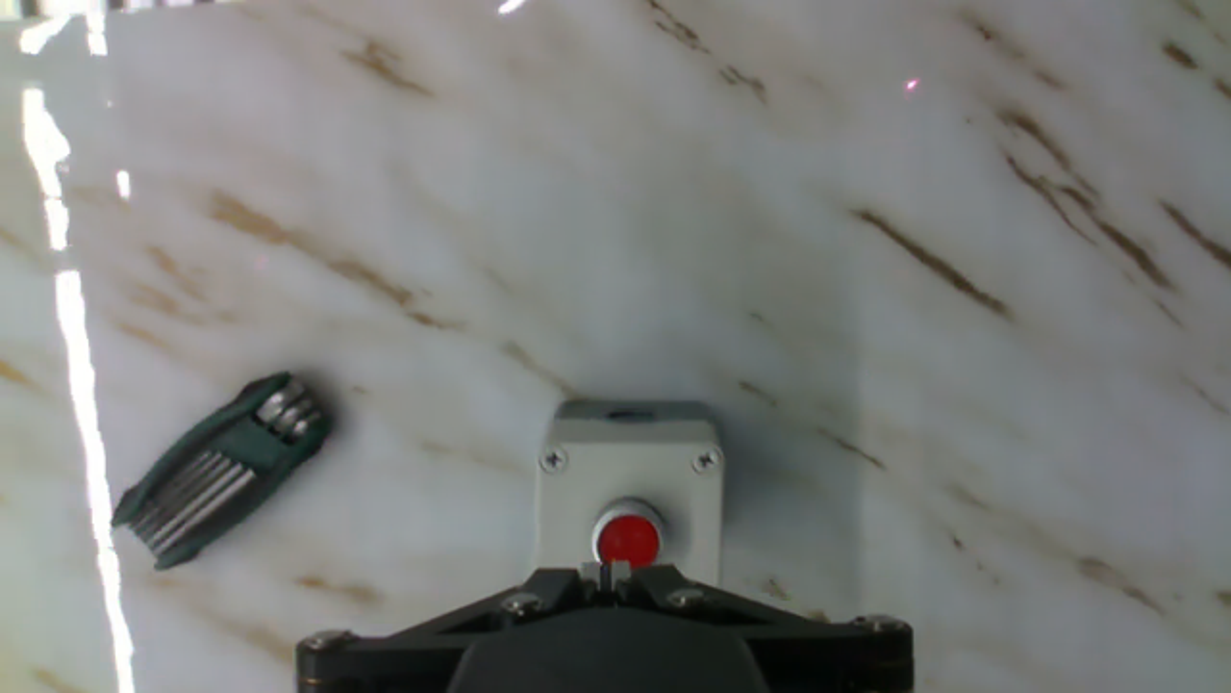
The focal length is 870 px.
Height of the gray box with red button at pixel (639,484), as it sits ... 4 inches
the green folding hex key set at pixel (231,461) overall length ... 4 inches
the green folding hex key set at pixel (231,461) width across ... 2 inches
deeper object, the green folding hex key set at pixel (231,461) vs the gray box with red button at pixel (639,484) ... the green folding hex key set
